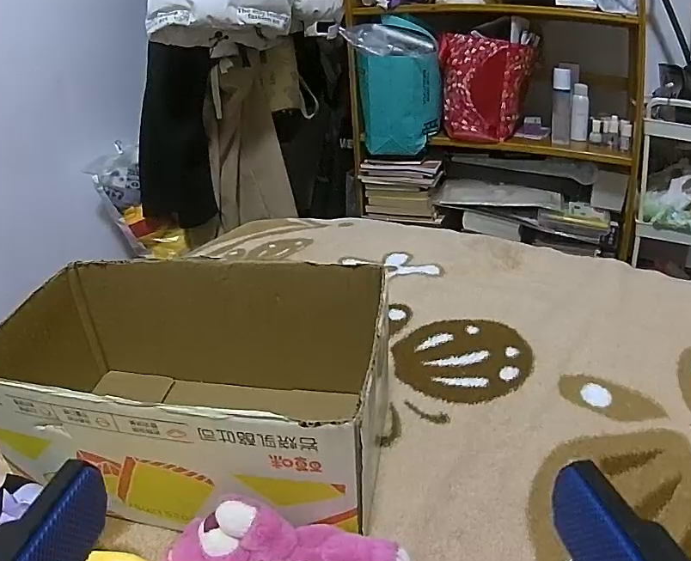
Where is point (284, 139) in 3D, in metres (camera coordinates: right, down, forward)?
(-0.152, -0.359, 1.310)

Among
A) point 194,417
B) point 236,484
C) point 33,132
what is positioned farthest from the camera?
point 33,132

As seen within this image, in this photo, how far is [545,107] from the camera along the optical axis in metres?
1.23

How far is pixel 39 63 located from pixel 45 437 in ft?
3.81

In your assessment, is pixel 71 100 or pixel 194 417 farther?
pixel 71 100

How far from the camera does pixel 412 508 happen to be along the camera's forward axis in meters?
0.30

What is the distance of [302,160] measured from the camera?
1.34 m

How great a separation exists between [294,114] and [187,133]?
28.7 centimetres

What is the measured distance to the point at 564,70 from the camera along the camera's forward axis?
1080 millimetres

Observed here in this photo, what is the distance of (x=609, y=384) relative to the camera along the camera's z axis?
1.247ft

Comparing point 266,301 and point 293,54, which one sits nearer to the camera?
point 266,301

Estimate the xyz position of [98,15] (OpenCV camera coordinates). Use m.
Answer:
(-0.638, -0.708, 1.159)

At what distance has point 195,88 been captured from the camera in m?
1.14

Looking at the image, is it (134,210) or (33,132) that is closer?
(33,132)

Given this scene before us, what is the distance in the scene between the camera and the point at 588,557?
0.08m

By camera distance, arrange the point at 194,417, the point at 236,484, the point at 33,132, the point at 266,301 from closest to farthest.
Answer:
the point at 194,417, the point at 236,484, the point at 266,301, the point at 33,132

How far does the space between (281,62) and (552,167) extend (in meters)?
0.71

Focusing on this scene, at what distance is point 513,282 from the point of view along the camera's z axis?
21.27 inches

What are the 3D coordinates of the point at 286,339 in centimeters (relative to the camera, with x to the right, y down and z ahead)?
(-4.2, 4.2, 37.6)

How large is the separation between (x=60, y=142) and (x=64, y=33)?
0.938ft

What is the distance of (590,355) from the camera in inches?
16.41

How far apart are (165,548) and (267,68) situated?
1.18 m

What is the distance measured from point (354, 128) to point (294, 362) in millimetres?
995
